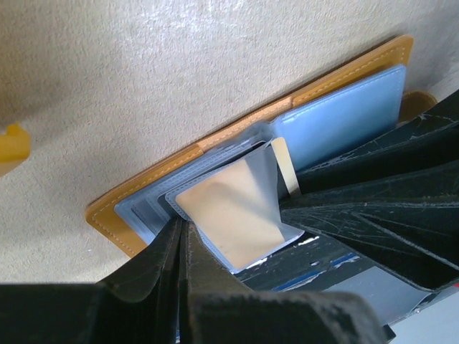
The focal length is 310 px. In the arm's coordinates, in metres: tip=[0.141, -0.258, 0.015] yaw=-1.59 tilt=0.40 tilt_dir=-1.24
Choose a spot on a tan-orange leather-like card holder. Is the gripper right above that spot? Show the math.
Tan-orange leather-like card holder: pixel (389, 55)
Spot straight below the gripper: (175, 212)
Error right in the image ≈ 0.099 m
Error up in the image ≈ 0.069 m
Image right, in the arm's axes = (cos(yaw), sin(yaw)) = (cos(-1.59), sin(-1.59)) = (-0.019, -1.000)
Image up, in the arm's axes = (-sin(yaw), cos(yaw)) = (1.000, -0.019)
Move = error right × image right + error up × image up = 0.099 × (-0.019, -1.000) + 0.069 × (1.000, -0.019) = (0.067, -0.100) m
Target = tip + move = (0.141, -0.258) + (0.067, -0.100) = (0.208, -0.358) m
Distance to move = √(0.067² + (-0.100)²) = 0.120 m
Lined up (within 0.02 m)? 0.120 ≥ 0.02, so no
